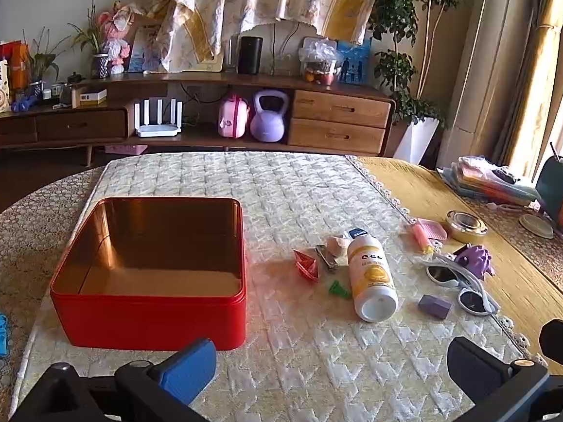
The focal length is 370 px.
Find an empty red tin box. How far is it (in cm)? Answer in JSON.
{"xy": [152, 309], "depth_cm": 26.7}
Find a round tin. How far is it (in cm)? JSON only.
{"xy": [468, 226], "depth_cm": 56.8}
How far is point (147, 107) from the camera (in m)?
1.628
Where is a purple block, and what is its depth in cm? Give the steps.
Pixel: (434, 305)
Edges: (420, 298), (448, 312)
Apparent size = sqrt((448 - 420)^2 + (312 - 298)^2) = 31 px
Actual size: about 3.6 cm
Depth = focal length * actual size / apparent size = 370 * 3.6 / 31 = 43.0 cm
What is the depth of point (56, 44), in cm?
139.0
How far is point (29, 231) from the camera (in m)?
0.397
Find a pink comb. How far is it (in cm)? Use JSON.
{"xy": [431, 232], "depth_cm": 56.8}
